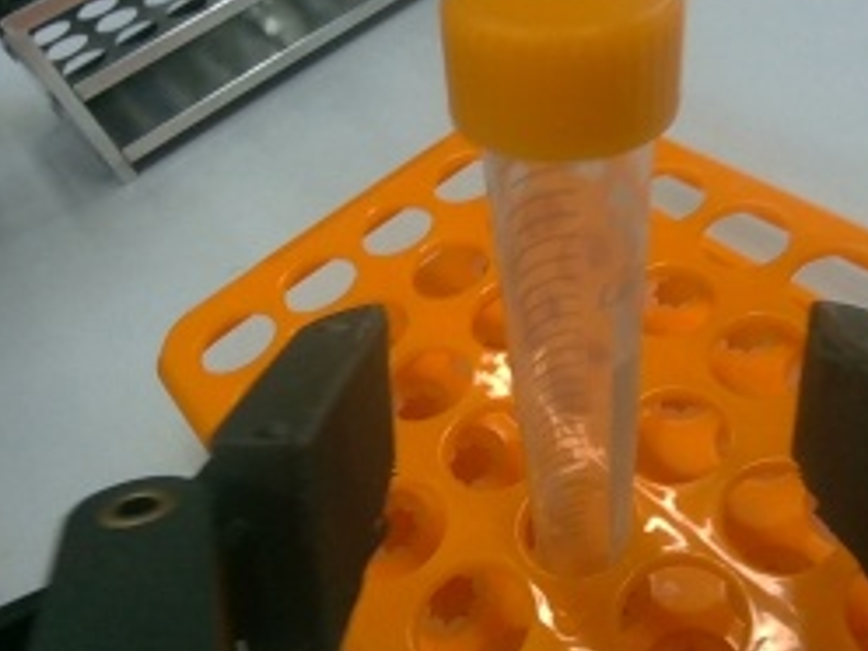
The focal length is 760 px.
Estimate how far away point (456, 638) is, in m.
0.118
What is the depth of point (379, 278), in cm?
17.1
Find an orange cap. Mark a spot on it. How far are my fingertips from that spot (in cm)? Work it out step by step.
Where the fingertips would meet: pixel (601, 425), depth ~ 11.2 cm
Orange cap: pixel (561, 15), depth ~ 5.8 cm
Ahead = object depth - fingertip depth = 5.8 - 11.2 = -5.4 cm
Right of the fingertips ~ -0.7 cm
Down from the fingertips ~ -3.5 cm
Distance = sqrt(ahead**2 + right**2 + down**2) = sqrt((-5.4)**2 + (-0.7)**2 + (-3.5)**2) = 6.5 cm
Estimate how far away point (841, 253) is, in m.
0.147
